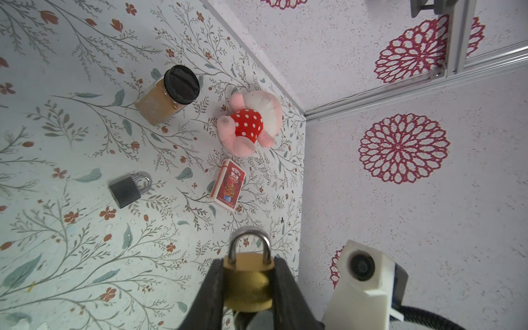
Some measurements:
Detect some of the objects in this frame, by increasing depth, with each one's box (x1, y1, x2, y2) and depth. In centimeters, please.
jar with black lid: [135, 65, 200, 126]; 22.7 cm
black padlock: [109, 175, 152, 208]; 25.4 cm
red card box: [210, 159, 246, 211]; 37.5 cm
pink plush toy: [217, 91, 283, 158]; 40.0 cm

